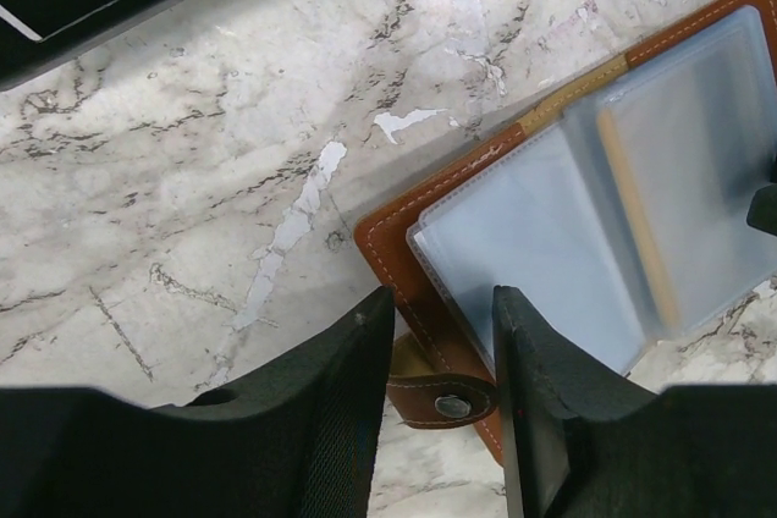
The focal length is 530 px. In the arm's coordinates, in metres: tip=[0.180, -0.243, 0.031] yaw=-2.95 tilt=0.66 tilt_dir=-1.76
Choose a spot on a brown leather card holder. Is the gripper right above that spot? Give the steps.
Brown leather card holder: pixel (440, 389)
Going straight down, the gripper lands at: (442, 295)
Gap right in the image ≈ -0.003 m
Gap up in the image ≈ -0.026 m
Image right, in the arm's axes = (cos(yaw), sin(yaw)) = (cos(-2.95), sin(-2.95)) = (-0.982, -0.190)
Image up, in the arm's axes = (-sin(yaw), cos(yaw)) = (0.190, -0.982)
Move = gap right × image right + gap up × image up = -0.003 × (-0.982, -0.190) + (-0.026) × (0.190, -0.982) = (-0.002, 0.026) m
Target = tip + move = (0.180, -0.243) + (-0.002, 0.026) = (0.178, -0.217) m
Distance to move = √((-0.002)² + 0.026²) = 0.026 m
Lined up (within 0.02 m)? 0.026 ≥ 0.02, so no
